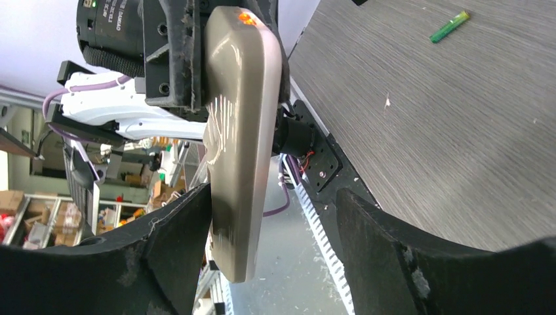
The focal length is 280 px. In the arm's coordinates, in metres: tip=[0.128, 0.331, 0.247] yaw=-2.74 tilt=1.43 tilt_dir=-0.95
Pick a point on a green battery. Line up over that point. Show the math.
Green battery: at (462, 16)
Going straight down, the gripper lands at: (485, 231)
Error right in the picture: about 0.047 m (as if seen from straight overhead; perspective puts the point's pixel left of the landing spot)
Error up in the picture: about 0.227 m
Picture right, in the arm's axes = (cos(yaw), sin(yaw)) = (cos(-2.74), sin(-2.74)) = (-0.920, -0.391)
Picture up, in the arm's axes = (-sin(yaw), cos(yaw)) = (0.391, -0.920)
Move = error right * picture right + error up * picture up = 0.047 * (-0.920, -0.391) + 0.227 * (0.391, -0.920) = (0.046, -0.227) m
Target = tip + move = (0.128, 0.331) + (0.046, -0.227) = (0.174, 0.104) m
Length of the move = sqrt(0.046^2 + (-0.227)^2) = 0.232 m
Lined up before moving (within 0.02 m)? 0.232 >= 0.02, so no
